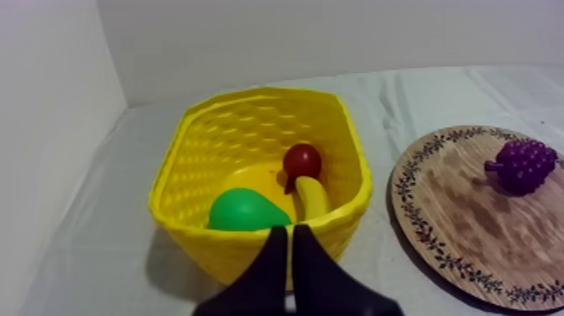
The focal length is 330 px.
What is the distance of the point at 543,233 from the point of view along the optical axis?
10.64 inches

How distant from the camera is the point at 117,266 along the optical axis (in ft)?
1.084

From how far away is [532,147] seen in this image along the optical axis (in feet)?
1.041

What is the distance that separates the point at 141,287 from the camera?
0.307m

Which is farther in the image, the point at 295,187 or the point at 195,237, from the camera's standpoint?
the point at 295,187

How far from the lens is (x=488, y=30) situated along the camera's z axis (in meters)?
0.579

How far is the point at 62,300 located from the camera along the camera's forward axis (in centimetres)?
29.2

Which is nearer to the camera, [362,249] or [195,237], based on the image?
[195,237]

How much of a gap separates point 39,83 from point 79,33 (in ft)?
0.518

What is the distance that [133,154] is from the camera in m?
0.516

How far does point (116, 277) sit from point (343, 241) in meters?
0.256

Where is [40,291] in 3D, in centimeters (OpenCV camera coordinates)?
(-30.3, 16.4, 30.1)

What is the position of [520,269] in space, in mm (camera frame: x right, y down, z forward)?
(237, 107, 245)

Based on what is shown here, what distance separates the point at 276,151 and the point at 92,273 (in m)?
0.287

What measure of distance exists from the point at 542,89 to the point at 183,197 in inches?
27.55

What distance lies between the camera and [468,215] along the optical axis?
0.317 m

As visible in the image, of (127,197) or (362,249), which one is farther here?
(127,197)
